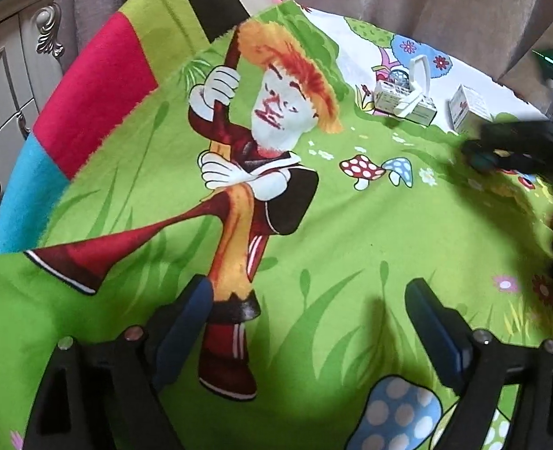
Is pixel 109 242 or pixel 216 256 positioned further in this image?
pixel 216 256

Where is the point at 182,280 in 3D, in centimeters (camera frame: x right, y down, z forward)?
(-3.9, 2.3, 10.4)

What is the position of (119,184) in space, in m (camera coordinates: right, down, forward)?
(-0.079, -0.018, 0.118)

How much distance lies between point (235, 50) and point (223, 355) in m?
0.169

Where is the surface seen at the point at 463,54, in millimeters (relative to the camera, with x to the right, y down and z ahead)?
(279, -260, 279)

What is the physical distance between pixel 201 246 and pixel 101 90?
0.087 metres

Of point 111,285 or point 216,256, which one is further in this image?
point 216,256

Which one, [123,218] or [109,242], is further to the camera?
[123,218]

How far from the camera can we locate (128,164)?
4.69 inches

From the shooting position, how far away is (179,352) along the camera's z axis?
0.267 ft

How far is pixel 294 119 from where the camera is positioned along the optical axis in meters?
0.192

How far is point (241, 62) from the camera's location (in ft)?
0.493

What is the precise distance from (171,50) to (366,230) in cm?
15.5

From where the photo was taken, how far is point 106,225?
0.109 metres

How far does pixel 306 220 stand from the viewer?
16.0 cm

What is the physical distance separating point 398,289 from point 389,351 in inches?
1.47

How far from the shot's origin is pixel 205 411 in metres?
0.091

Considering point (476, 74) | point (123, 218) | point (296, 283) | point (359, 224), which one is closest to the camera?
point (123, 218)

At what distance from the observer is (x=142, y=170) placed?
126 mm

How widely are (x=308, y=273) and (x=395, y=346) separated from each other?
6.0 cm

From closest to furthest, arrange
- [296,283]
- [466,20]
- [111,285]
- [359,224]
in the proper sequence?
[111,285], [296,283], [359,224], [466,20]

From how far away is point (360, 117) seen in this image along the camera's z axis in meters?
0.252
